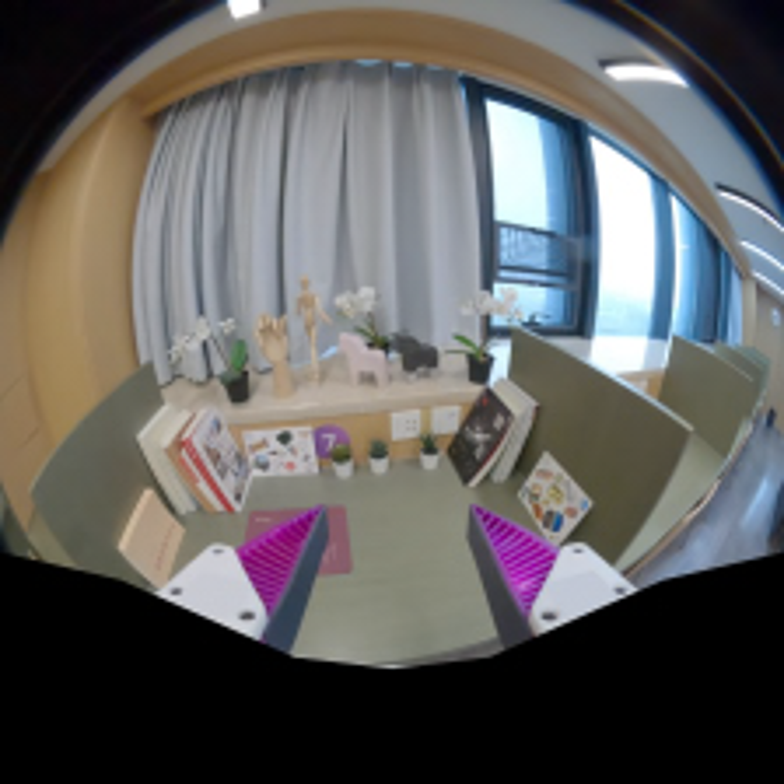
Report the longest visible dimension of the picture book at pixel (484, 432). Report lengths in millimeters. Just the number.

249

Give me the depth of the picture book at pixel (484, 432). Report lengths in millimeters. Just the number.

812

Need to know the nearer one: the green partition or the leaning book at pixel (183, 449).

green partition

